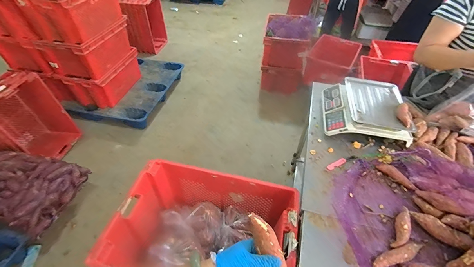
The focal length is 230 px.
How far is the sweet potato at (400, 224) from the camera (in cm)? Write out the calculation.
Endpoints: (404, 206), (397, 247)
Actual size ≈ 12.5 cm
Size in pixels = √((404 − 397)² + (247 − 206)²) = 42 px
Depth = focal length × actual size / size in pixels = 230 × 12.5 / 42 = 68.5 cm
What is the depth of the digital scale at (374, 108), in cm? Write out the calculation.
Endpoints: (322, 112), (414, 125)
Actual size ≈ 41.9 cm
Size in pixels = √((414 − 322)² + (125 − 112)²) = 93 px
Depth = focal length × actual size / size in pixels = 230 × 41.9 / 93 = 103.6 cm
